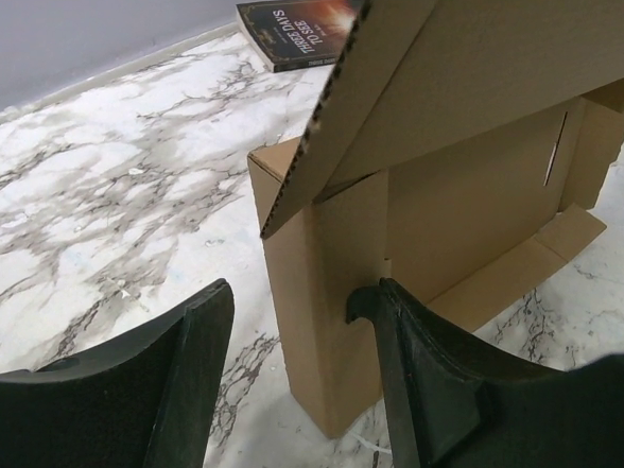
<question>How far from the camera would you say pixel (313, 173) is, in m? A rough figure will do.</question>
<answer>I'd estimate 0.10 meters.</answer>
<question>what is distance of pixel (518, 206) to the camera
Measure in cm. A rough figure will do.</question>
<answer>Depth: 25 centimeters.</answer>
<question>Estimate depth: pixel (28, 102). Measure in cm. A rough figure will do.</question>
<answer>Roughly 40 centimeters.</answer>
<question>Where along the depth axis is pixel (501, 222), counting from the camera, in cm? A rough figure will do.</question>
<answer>Roughly 24 centimeters.</answer>
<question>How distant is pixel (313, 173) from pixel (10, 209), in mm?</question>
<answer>Close to 289 millimeters.</answer>
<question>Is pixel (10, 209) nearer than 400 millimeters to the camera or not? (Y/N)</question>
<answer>Y</answer>
